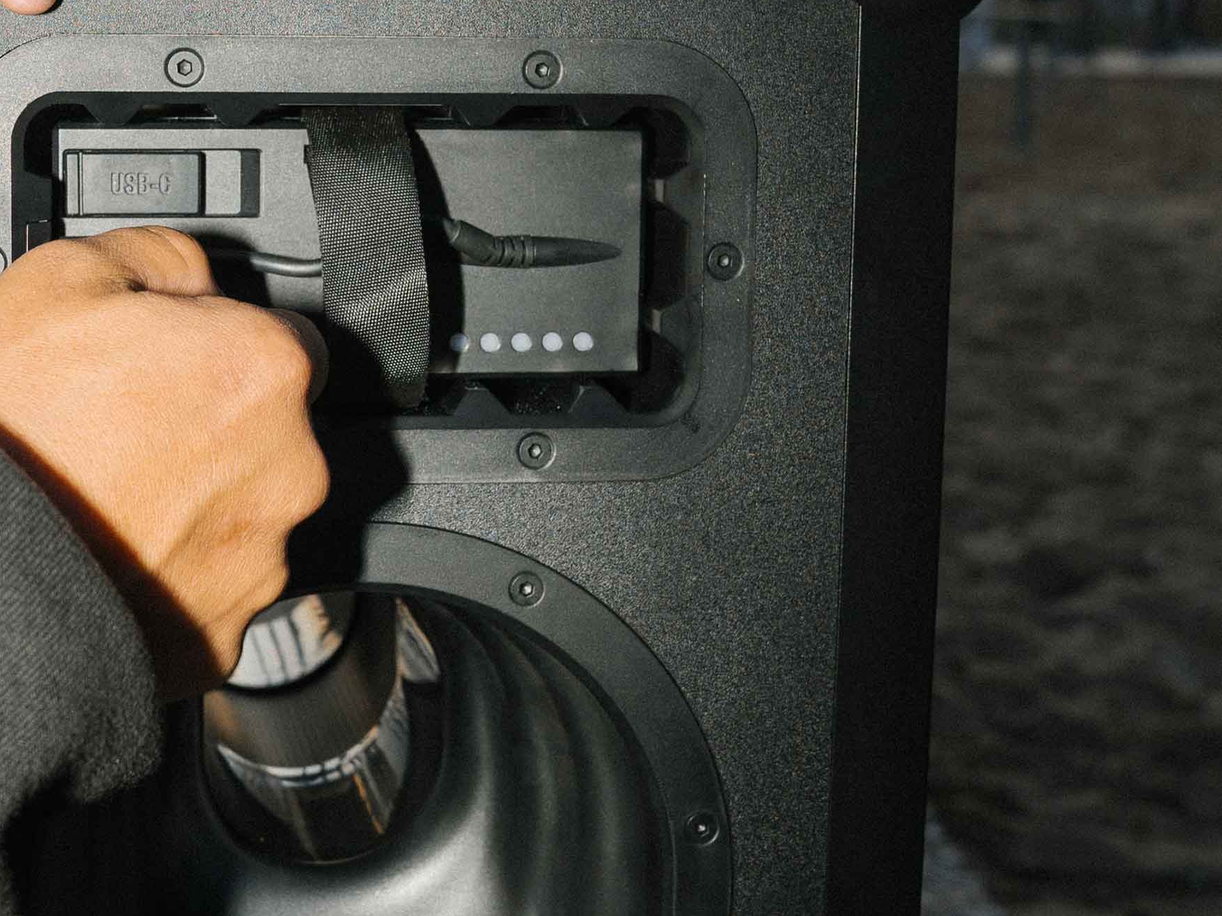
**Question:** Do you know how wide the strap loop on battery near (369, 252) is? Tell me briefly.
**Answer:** Edge to edge, the strap loop on battery near (369, 252) spans 1 inch.

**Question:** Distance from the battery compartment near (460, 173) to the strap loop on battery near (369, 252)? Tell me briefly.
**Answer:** The strap loop on battery near (369, 252) and the battery compartment near (460, 173) are 2 inches apart.

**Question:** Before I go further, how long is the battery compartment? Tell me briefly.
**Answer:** At full length, the battery compartment measures close to 7 inches.

